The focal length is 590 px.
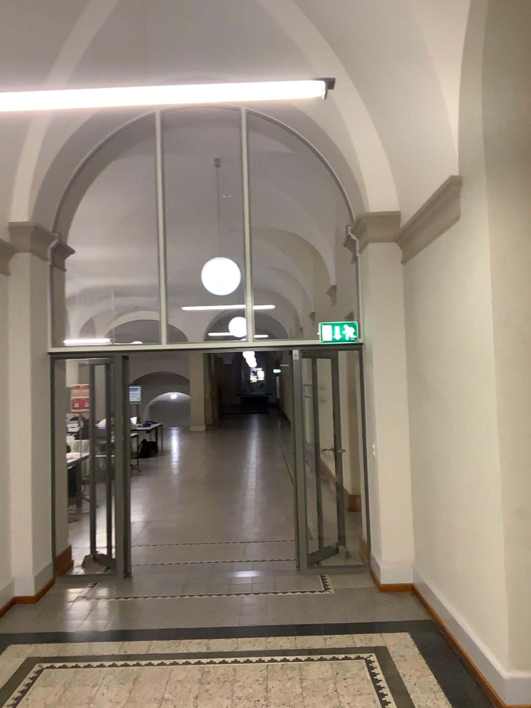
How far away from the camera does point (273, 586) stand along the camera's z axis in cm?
495

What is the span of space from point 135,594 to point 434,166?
4.07 m

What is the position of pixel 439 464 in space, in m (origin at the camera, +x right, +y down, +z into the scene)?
(1.28, 0.86, 4.29)

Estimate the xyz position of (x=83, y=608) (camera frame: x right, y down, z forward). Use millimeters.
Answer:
(-1429, 2066, 4625)

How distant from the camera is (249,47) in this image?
4.70 m

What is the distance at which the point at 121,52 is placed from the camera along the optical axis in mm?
4742

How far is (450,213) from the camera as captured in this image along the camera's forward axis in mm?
3928

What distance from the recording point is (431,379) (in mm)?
4469

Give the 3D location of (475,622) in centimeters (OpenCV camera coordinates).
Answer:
(127, 165, 352)

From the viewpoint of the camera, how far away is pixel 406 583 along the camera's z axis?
487cm

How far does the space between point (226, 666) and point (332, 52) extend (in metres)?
4.46

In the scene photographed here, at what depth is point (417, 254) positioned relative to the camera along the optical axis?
483 centimetres

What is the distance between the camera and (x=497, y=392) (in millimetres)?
3072

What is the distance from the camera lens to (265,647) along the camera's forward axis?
155 inches

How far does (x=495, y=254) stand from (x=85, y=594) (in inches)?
162

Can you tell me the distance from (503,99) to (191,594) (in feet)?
13.8

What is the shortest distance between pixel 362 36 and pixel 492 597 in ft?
12.2

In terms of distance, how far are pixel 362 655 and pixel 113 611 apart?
1.97 meters
